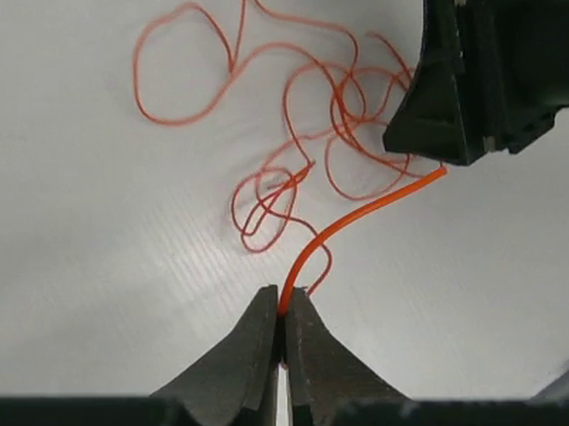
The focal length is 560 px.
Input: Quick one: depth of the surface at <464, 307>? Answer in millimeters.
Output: 400
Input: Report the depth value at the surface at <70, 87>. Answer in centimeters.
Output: 34.5
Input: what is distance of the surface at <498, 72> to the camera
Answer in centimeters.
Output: 28.6
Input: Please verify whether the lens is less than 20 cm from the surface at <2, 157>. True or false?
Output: False
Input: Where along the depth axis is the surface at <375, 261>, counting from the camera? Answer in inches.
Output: 15.2
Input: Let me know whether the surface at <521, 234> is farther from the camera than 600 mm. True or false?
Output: False
